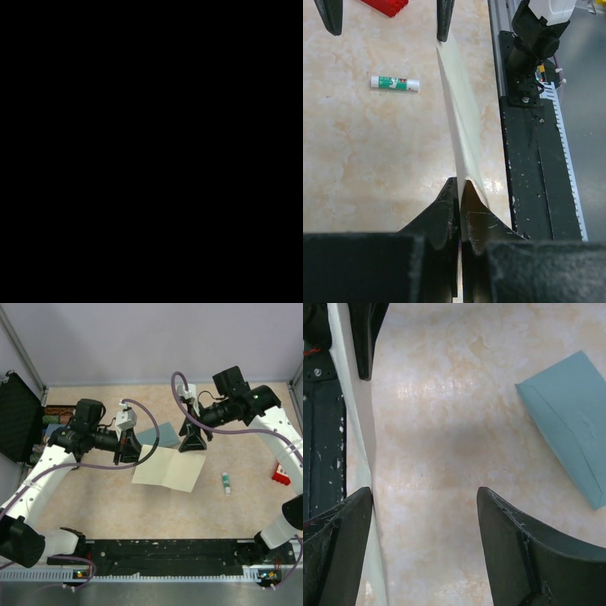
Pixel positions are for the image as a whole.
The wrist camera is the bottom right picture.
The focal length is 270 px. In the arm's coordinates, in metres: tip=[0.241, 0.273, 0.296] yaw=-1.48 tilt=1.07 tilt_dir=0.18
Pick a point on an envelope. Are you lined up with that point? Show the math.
Envelope: pixel (593, 429)
Spot straight below the gripper: (458, 503)
Error right in the picture ≈ 0.202 m
Error up in the picture ≈ 0.108 m
Picture right, in the arm's axes = (cos(yaw), sin(yaw)) = (cos(-1.48), sin(-1.48)) = (0.091, -0.996)
Picture up, in the arm's axes = (-sin(yaw), cos(yaw)) = (0.996, 0.091)
Move = error right × picture right + error up × picture up = 0.202 × (0.091, -0.996) + 0.108 × (0.996, 0.091) = (0.126, -0.191) m
Goal = tip + move = (0.241, 0.273) + (0.126, -0.191) = (0.367, 0.082) m
Length of the move = √(0.126² + (-0.191)²) = 0.229 m
Lined up (within 0.02 m)? 0.229 ≥ 0.02, so no
